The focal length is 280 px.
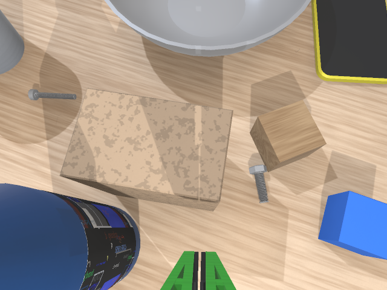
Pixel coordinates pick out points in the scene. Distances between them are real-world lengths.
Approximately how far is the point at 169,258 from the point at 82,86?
6.59 inches

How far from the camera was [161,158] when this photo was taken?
141 mm

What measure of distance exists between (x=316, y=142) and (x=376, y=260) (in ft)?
0.344

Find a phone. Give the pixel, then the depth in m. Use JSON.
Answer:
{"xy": [353, 41], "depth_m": 0.252}

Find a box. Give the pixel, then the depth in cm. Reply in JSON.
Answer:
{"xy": [149, 149], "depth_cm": 14.2}

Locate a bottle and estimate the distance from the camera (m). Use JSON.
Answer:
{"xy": [37, 240], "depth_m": 0.095}

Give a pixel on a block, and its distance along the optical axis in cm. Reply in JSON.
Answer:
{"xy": [286, 135], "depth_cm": 19.8}

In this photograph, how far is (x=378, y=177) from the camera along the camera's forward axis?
224mm

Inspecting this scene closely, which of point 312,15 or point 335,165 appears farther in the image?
point 312,15

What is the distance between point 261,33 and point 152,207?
0.573 ft

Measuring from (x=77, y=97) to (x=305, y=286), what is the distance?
0.244m

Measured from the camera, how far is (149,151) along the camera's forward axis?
5.59 inches

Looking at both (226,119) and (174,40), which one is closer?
(226,119)

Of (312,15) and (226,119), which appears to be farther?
(312,15)

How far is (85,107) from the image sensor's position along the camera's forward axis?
0.150 meters

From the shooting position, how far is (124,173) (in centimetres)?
13.9

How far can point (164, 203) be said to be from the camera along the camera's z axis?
224 millimetres

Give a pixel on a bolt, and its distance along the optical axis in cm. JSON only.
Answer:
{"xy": [260, 181], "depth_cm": 21.8}

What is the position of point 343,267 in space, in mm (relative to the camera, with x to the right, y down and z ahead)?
(114, 94, 206)

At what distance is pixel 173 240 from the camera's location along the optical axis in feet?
0.709

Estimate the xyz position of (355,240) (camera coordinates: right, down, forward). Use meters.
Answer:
(0.107, 0.063, 0.178)

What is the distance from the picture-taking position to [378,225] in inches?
7.10
